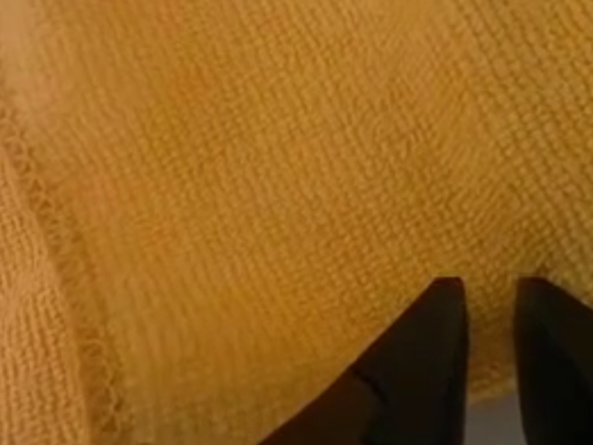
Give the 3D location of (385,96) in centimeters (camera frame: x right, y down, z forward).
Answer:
(1.4, -2.0, 11.6)

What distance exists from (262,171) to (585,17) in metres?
0.057

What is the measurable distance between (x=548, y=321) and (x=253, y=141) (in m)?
0.060

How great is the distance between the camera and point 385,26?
4.61 inches

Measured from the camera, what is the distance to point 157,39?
0.134 metres

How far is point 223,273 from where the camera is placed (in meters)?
0.123

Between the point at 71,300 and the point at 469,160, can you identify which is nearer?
the point at 469,160

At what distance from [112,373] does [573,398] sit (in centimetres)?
7.8

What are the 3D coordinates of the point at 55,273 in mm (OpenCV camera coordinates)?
(-40, 8, 134)

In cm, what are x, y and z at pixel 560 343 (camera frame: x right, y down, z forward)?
(2.9, 1.4, 7.8)

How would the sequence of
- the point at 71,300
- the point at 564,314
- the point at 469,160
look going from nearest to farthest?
the point at 564,314 → the point at 469,160 → the point at 71,300

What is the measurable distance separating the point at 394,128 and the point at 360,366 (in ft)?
0.162

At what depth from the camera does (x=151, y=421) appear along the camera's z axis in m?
0.123

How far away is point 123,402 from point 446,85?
0.072m

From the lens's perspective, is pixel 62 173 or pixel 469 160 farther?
pixel 62 173

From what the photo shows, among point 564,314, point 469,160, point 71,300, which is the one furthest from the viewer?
point 71,300

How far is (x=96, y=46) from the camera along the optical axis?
0.138 meters

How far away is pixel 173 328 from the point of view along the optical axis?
124mm

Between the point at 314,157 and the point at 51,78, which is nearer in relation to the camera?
the point at 314,157

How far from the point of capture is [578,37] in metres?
0.103

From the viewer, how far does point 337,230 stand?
117mm

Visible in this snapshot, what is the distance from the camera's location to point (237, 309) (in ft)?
0.395
